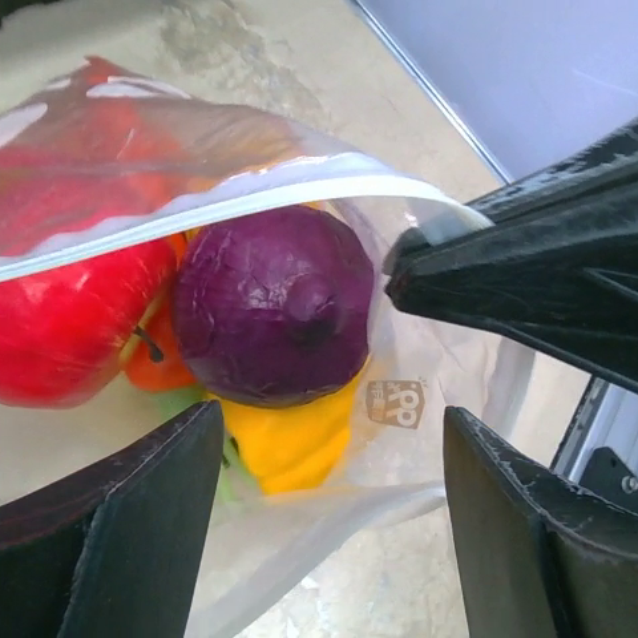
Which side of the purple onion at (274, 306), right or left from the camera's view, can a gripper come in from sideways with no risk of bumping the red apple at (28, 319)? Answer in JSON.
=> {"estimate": "right"}
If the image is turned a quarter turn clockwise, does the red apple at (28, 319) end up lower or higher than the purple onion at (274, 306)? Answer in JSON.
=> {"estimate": "higher"}
